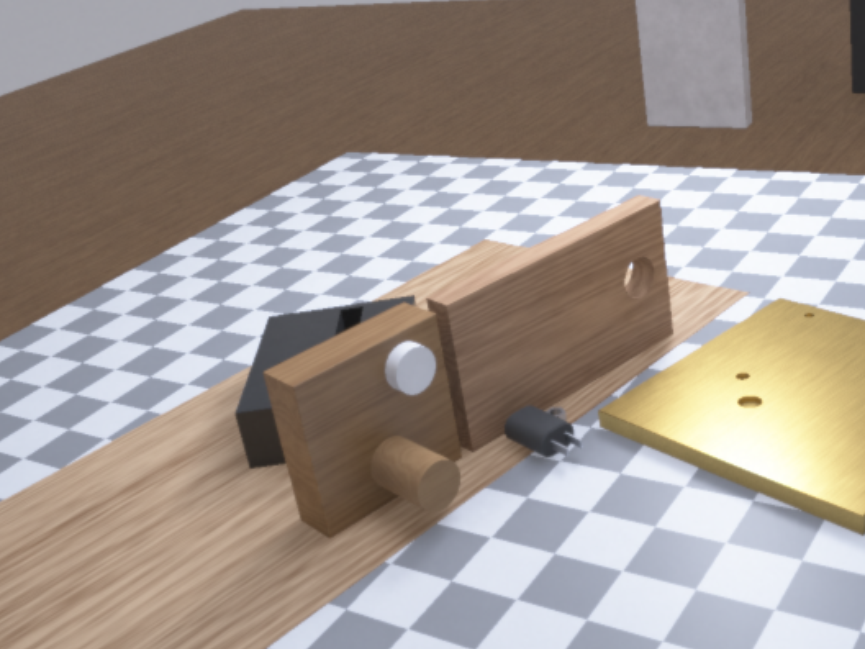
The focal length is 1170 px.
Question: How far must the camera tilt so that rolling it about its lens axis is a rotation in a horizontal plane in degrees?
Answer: 65 degrees

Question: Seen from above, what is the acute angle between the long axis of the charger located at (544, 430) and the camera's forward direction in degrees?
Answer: 33 degrees

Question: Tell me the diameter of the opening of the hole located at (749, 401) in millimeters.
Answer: 17 mm

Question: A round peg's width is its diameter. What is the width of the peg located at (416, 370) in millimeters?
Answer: 32 mm

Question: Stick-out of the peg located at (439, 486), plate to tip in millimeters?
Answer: 49 mm

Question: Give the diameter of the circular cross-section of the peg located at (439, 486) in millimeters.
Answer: 34 mm

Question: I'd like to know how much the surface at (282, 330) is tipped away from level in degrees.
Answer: 0 degrees

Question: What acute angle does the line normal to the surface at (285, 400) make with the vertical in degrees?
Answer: 90 degrees

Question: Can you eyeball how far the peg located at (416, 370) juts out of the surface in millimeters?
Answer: 11 mm

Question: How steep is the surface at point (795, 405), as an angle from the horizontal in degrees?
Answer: 0 degrees

